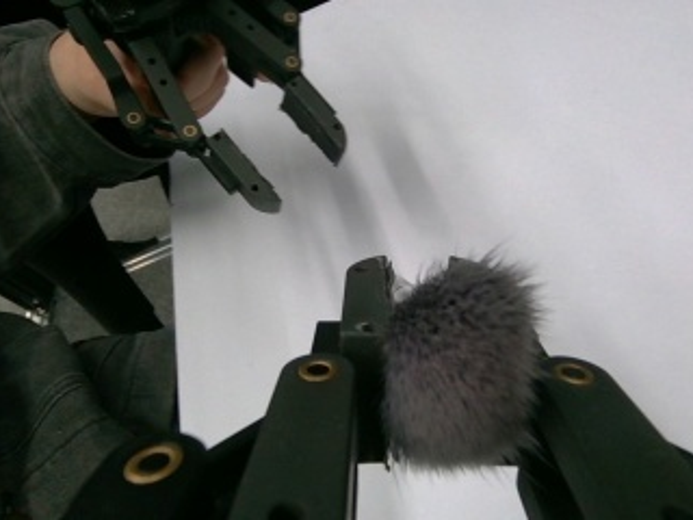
Operator: Tell me the distance from the viewpoint to the point at <484, 406>.
a. 1.4 cm b. 3.0 cm c. 6.5 cm d. 14.1 cm
Robot: c
Operator: How far back from the lens is the point at <572, 157>?
a. 27.7 cm b. 8.9 cm c. 5.0 cm d. 15.7 cm
Robot: a
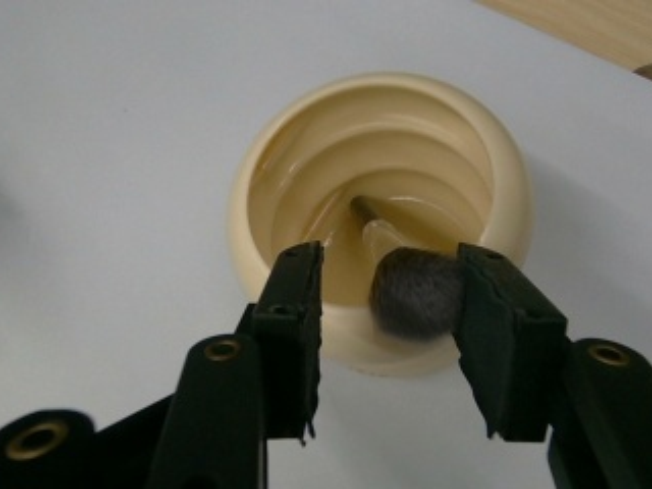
Operator: Tell me the distance from the viewpoint to the point at <227, 455>.
a. 5.1 cm b. 2.5 cm
Robot: a
Operator: How far back from the lens is the point at <237, 182>?
a. 7.0 cm b. 33.5 cm c. 73.6 cm d. 15.3 cm
Robot: d
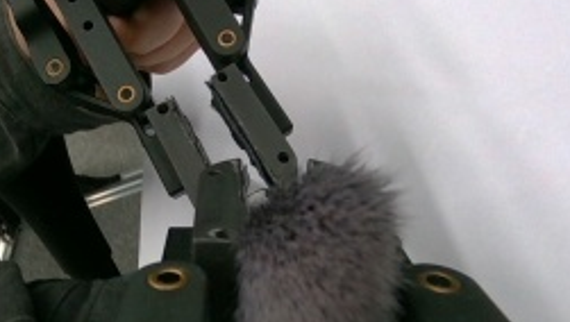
Operator: Tell me the distance from the viewpoint to the point at <128, 205>.
a. 260.0 cm b. 129.2 cm c. 523.1 cm
Robot: b
Operator: How far back from the lens is the point at <462, 80>?
a. 19.6 cm b. 28.9 cm c. 42.6 cm d. 62.7 cm
Robot: b
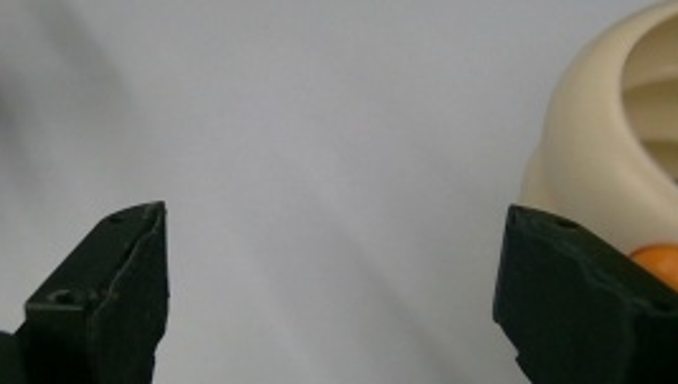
Operator: Tell me the distance from the viewpoint to the point at <74, 296>.
a. 9.5 cm b. 4.6 cm c. 6.6 cm
Robot: c
Operator: How far back from the lens is the point at <377, 240>?
a. 6.1 cm b. 23.9 cm c. 12.1 cm d. 3.1 cm
Robot: b
